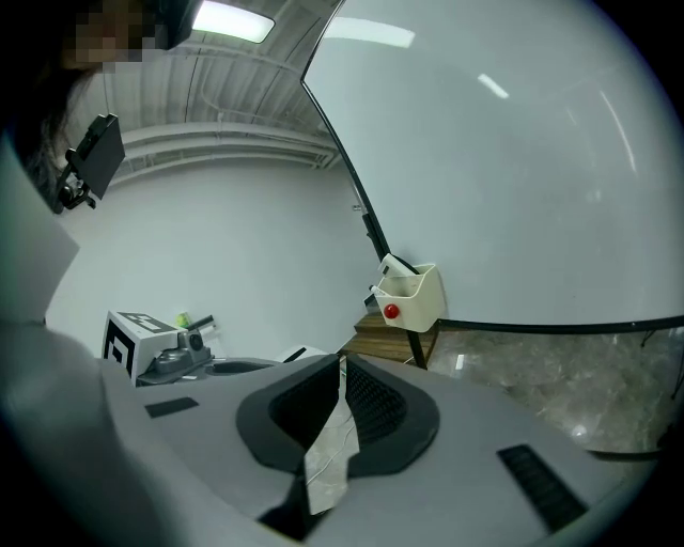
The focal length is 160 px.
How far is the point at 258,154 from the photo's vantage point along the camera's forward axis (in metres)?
1.431

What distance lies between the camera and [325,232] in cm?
201.9

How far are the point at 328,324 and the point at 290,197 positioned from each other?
154.9cm

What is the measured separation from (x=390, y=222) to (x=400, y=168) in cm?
12.3

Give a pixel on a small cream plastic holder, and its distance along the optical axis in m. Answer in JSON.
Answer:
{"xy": [416, 295], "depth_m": 0.267}

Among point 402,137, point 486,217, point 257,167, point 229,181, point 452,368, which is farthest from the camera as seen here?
point 257,167

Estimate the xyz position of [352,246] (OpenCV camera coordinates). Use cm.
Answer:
(13.5, -39.7, 229.5)

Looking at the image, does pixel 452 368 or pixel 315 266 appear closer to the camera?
pixel 452 368

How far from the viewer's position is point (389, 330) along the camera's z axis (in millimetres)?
1628

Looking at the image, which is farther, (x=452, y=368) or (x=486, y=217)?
(x=452, y=368)

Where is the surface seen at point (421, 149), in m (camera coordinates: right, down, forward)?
(0.140, -0.223, 0.229)

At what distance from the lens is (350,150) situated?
0.360 m

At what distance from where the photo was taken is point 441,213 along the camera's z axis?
25.5 cm

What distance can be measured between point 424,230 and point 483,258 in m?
0.123

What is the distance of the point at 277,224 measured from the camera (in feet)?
5.222

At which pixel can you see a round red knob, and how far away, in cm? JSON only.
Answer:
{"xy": [392, 311], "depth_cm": 30.5}

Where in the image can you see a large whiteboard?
[514,160]

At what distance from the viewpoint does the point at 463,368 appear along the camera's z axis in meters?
0.917

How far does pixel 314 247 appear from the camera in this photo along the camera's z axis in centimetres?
185.6

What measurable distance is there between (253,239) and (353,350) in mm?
1510
